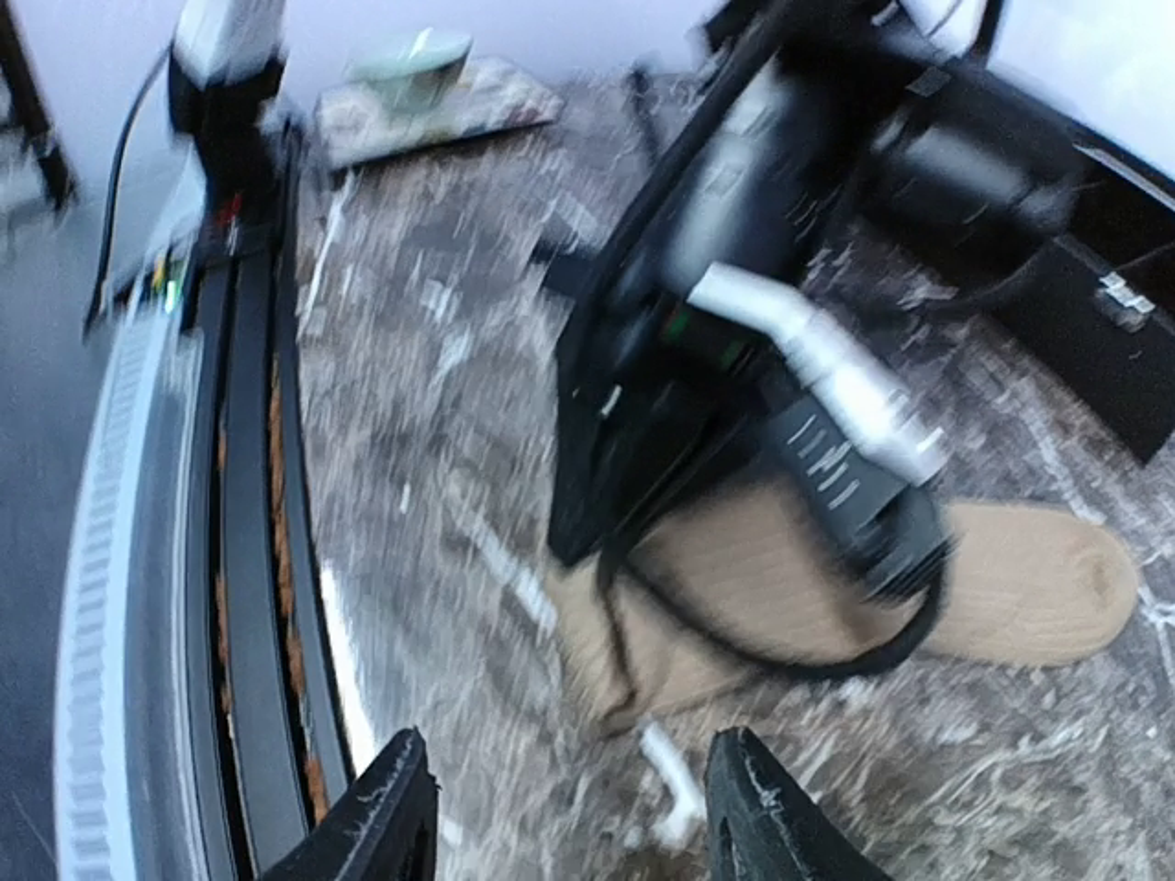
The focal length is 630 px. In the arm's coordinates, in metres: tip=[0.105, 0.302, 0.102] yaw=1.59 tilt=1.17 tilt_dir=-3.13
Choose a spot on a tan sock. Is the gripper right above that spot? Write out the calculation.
Tan sock: at (1041, 582)
Spot straight below the gripper: (573, 828)
Offset right in the image ≈ 0.196 m
Offset up in the image ≈ 0.070 m
Image right, in the arm's axes = (cos(yaw), sin(yaw)) = (cos(1.59), sin(1.59)) = (-0.019, 1.000)
Image up, in the arm's axes = (-sin(yaw), cos(yaw)) = (-1.000, -0.019)
Move = offset right × image right + offset up × image up = 0.196 × (-0.019, 1.000) + 0.070 × (-1.000, -0.019) = (-0.074, 0.195) m
Goal = tip + move = (0.105, 0.302) + (-0.074, 0.195) = (0.031, 0.497) m
Distance to move = √((-0.074)² + 0.195²) = 0.209 m
Lined up (within 0.02 m)? 0.209 ≥ 0.02, so no
